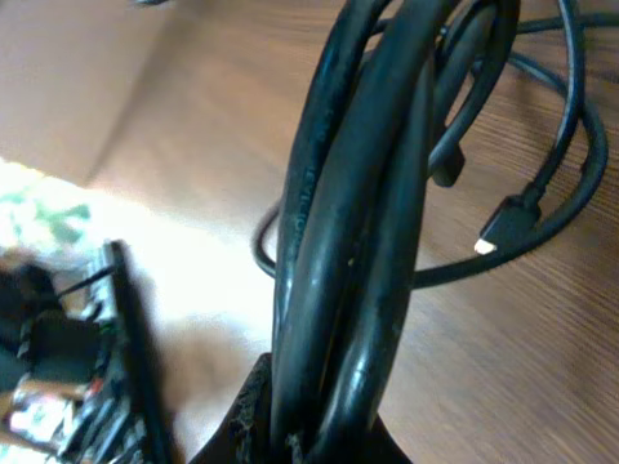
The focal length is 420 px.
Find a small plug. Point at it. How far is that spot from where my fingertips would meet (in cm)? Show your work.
Where the fingertips would meet: pixel (305, 384), depth ≈ 9.5 cm
Small plug: pixel (517, 214), depth ≈ 17.0 cm
Forward = object depth - fingertip depth = 17.0 - 9.5 = 7.5 cm
Right of the fingertips ≈ 8.7 cm
Down from the fingertips ≈ -4.1 cm
Distance = sqrt(forward^2 + right^2 + down^2) = sqrt(7.5^2 + 8.7^2 + (-4.1)^2) = 12.2 cm
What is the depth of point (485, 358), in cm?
17.1
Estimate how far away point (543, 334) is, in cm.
15.8
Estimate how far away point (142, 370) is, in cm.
37.5
